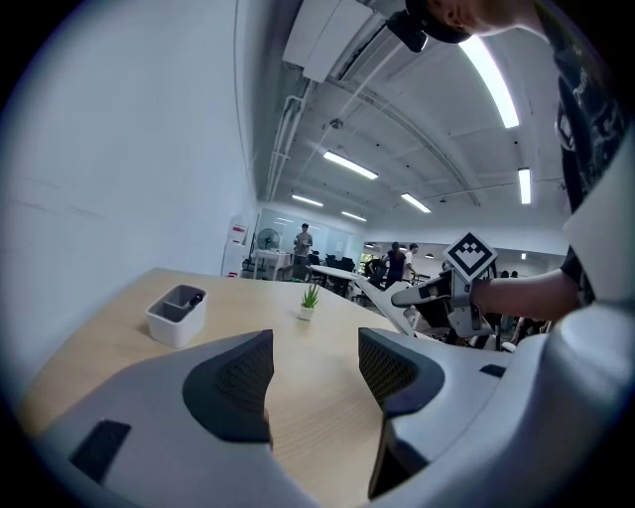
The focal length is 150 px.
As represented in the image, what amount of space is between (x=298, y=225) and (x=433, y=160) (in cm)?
441.1

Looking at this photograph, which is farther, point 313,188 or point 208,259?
point 313,188

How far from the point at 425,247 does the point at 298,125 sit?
5678 millimetres

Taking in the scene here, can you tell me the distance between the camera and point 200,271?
4.283ft

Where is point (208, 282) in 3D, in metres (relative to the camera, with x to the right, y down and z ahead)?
(-0.497, 0.121, 0.600)

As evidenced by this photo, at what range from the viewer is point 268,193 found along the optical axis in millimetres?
4826

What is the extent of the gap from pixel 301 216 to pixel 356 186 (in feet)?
7.520

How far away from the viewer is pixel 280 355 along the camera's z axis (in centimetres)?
28.8

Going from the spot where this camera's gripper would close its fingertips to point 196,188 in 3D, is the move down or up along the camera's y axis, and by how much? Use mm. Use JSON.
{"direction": "up", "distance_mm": 561}

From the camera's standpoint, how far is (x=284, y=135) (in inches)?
87.16

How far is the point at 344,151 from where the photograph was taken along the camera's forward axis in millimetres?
3386

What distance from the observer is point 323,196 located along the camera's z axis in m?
5.459

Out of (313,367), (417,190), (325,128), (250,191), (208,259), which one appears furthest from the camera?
(417,190)

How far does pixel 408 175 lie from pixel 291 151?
3.416 meters

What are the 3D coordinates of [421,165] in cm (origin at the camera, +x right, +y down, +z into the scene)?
(262.0, -228.4, 297.7)

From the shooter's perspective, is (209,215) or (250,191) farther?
(250,191)

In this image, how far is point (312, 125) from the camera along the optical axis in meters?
2.688

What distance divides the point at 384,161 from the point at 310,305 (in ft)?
14.096

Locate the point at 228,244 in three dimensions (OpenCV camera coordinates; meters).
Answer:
(-1.426, -0.185, 2.227)

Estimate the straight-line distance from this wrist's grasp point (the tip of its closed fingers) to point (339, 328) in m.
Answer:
0.422

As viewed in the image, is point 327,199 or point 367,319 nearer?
point 367,319

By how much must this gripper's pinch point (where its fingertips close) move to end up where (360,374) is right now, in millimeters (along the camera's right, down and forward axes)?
(87, 205, 159)

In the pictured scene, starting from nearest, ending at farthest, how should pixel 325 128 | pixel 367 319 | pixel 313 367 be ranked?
pixel 313 367
pixel 367 319
pixel 325 128

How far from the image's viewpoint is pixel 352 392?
0.217 metres

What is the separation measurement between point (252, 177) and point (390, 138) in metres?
3.236

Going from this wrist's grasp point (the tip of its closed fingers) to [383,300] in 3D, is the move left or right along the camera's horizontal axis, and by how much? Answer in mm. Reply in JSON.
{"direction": "right", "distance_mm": 129}

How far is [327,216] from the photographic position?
541.9 cm
